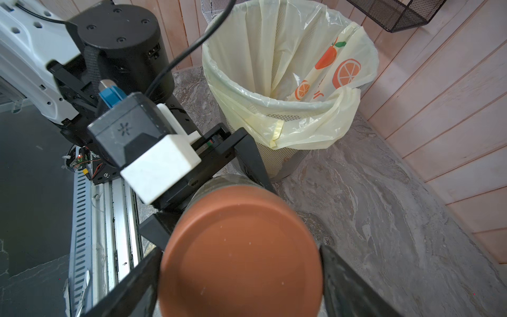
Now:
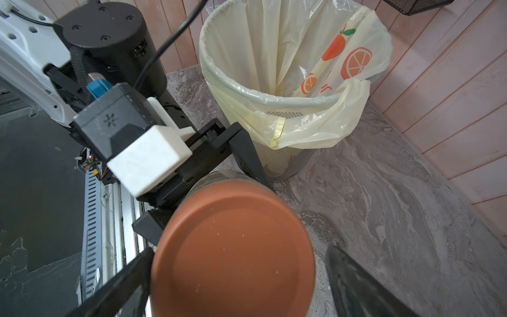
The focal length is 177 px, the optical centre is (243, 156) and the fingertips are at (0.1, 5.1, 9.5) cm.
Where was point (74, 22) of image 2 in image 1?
[89, 21]
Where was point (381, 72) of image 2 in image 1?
[369, 82]
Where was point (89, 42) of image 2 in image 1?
[105, 43]
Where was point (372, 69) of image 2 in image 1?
[361, 79]
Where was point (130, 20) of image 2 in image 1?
[145, 23]
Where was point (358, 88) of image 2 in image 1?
[351, 95]
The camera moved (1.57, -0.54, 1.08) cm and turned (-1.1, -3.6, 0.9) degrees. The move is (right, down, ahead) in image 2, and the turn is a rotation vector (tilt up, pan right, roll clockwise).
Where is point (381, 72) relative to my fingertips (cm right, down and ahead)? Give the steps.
Match in image 1: (369, 82)
Lens distortion: small
With the camera's turn undone = (369, 82) rotated by (1.1, 3.6, -0.9) degrees = (386, 72)
Disparity in x = 386 − 381 = 5 px, too small to triangulate
Estimated depth ≈ 20.8 cm
Right of the camera ≈ 16.3 cm
Down from the camera ≈ -9.3 cm
Offset = (right, down, depth) − fingertips = (16.3, -9.3, 20.8) − (0.1, 5.1, 9.5) = (16.2, -14.4, 11.3) cm
If I closed now, would that point be between the fingertips? no
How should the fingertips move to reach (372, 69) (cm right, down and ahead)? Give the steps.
Match in image 1: (361, 79)
Lens distortion: small
With the camera's turn undone = (361, 79) rotated by (1.1, 3.6, -0.9) degrees = (378, 69)
Disparity in x = 378 − 372 = 6 px, too small to triangulate
Estimated depth ≈ 21.4 cm
Right of the camera ≈ 15.7 cm
Down from the camera ≈ -9.9 cm
Offset = (right, down, depth) − fingertips = (15.7, -9.9, 21.4) − (0.1, 5.1, 9.5) = (15.6, -15.0, 11.9) cm
If I closed now, would that point be between the fingertips? no
